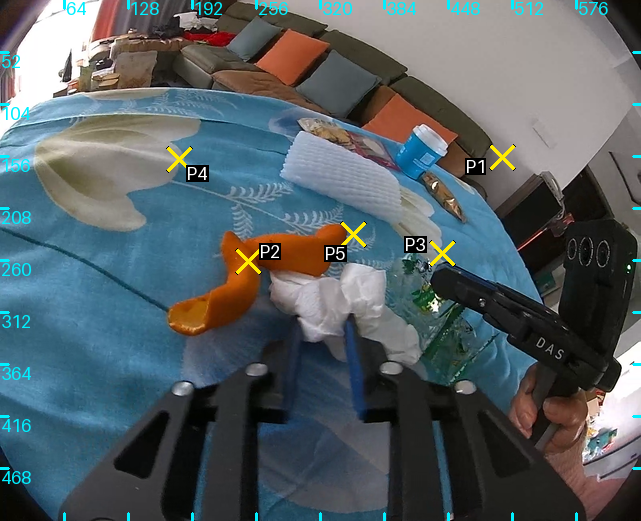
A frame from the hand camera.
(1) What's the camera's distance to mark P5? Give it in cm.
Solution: 18 cm
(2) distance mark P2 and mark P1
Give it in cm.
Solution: 155 cm
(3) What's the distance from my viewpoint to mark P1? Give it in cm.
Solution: 106 cm
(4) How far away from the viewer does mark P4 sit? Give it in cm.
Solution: 14 cm
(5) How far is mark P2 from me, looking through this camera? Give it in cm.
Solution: 10 cm
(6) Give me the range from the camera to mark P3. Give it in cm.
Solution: 23 cm
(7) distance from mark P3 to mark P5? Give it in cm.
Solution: 12 cm
